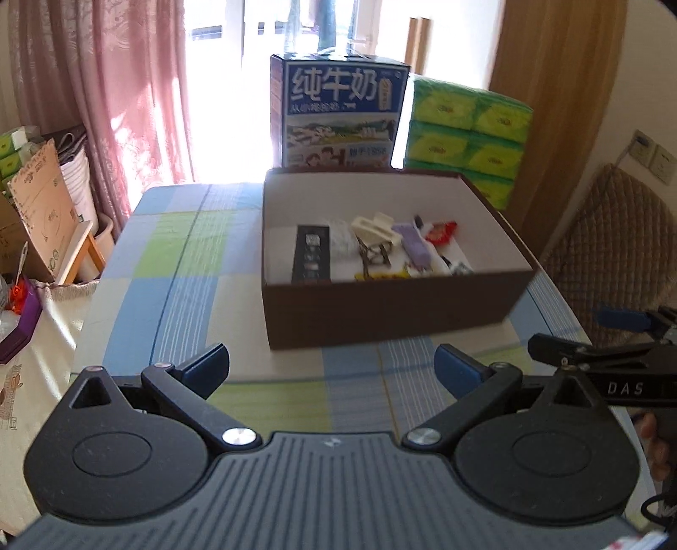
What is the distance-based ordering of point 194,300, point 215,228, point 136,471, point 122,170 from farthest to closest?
point 122,170 > point 215,228 > point 194,300 > point 136,471

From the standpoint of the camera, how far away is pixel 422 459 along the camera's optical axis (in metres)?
0.053

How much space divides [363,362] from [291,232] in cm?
26.1

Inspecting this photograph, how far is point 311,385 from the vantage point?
34.4cm

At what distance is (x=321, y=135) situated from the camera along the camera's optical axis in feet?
1.609

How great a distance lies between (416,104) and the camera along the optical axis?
1.705 feet

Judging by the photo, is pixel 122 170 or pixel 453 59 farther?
pixel 122 170

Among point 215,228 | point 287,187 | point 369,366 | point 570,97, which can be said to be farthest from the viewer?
point 570,97

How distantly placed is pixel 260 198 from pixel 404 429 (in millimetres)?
481

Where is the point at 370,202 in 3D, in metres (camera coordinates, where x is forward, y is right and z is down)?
(0.528, 0.065, -0.114)

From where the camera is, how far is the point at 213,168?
142.1 centimetres

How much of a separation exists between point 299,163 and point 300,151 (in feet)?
0.074

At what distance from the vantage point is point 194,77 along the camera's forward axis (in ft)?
3.695

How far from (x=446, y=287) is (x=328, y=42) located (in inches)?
73.23

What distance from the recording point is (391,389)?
1.141 ft

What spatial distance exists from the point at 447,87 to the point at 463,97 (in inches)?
1.52

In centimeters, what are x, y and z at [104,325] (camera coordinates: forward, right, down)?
(35.8, -32.3, 7.9)

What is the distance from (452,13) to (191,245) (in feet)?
2.792

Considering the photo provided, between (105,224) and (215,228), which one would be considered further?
(105,224)

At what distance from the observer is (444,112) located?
1.719 ft

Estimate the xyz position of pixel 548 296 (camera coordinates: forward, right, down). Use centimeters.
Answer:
(47.1, 38.8, 4.8)

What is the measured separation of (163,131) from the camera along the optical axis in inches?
47.44

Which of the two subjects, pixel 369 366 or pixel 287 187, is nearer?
pixel 369 366
